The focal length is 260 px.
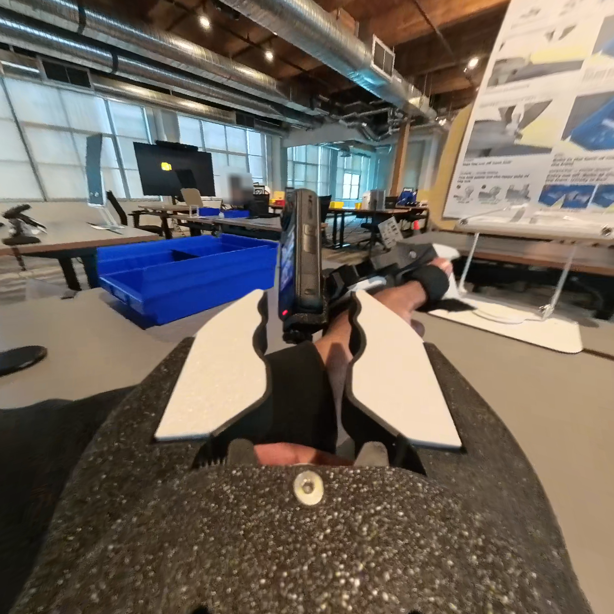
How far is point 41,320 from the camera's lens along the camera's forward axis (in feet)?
1.43

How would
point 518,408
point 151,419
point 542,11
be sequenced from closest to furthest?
point 151,419, point 518,408, point 542,11

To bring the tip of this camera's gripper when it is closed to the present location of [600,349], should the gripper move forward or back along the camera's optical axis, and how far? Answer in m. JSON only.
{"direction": "forward", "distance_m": 0.241}

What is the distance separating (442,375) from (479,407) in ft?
0.04

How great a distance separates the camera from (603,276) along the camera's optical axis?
124.0 centimetres

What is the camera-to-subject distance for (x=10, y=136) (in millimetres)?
4555

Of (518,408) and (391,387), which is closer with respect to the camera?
(391,387)

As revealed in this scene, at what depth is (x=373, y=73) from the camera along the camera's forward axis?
145.30 inches

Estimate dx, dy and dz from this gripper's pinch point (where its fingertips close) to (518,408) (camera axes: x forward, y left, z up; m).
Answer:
(0.130, -0.225, -0.119)

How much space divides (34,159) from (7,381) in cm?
717.7

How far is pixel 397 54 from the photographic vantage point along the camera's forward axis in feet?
14.37

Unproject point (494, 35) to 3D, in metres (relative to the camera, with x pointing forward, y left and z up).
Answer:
(3.891, -2.838, 4.093)

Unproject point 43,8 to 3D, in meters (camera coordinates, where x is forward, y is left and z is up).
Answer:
(2.834, 2.894, 3.288)

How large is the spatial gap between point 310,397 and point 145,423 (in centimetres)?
9.6

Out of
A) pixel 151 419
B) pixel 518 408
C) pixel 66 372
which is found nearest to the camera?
pixel 151 419

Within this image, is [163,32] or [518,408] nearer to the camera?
[518,408]

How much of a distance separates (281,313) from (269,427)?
4.92 inches

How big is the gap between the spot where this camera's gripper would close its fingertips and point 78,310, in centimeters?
53.8

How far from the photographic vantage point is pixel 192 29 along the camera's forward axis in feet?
12.96

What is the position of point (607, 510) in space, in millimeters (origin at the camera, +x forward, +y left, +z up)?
(185, -216, -146)

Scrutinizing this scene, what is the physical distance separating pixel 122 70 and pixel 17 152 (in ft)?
8.54

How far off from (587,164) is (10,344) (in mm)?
897

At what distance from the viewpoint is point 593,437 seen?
0.24 m

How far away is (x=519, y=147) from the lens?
1.461ft

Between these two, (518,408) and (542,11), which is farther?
(542,11)

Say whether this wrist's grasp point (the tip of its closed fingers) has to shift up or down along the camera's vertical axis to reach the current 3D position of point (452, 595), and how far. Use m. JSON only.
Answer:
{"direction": "down", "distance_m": 0.052}

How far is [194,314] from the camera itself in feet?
1.52
